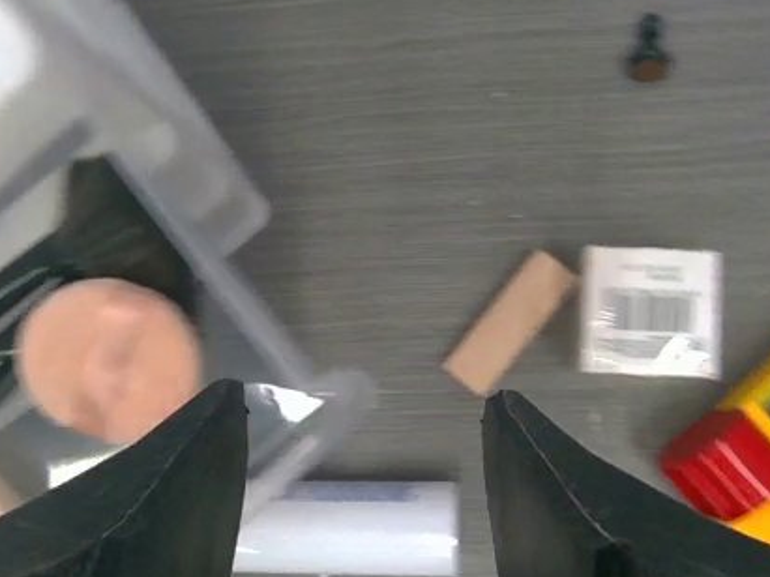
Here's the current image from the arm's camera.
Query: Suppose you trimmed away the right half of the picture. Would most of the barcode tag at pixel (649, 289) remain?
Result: no
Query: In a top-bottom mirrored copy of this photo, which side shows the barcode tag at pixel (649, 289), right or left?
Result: right
